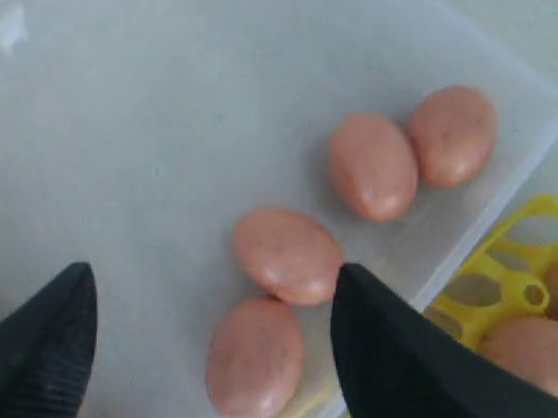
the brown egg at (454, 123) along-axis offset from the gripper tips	13.8 cm
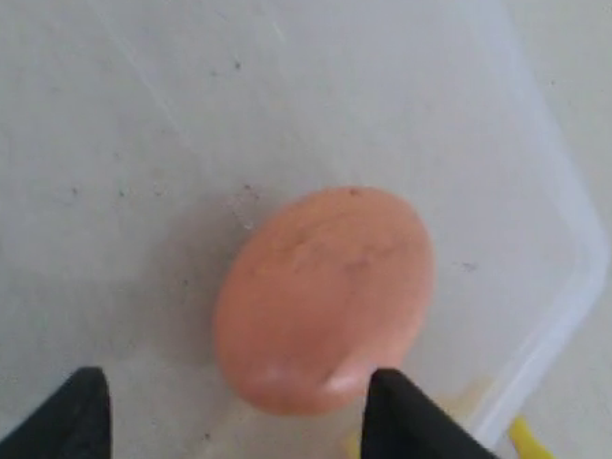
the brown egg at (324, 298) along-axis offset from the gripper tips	2.3 cm
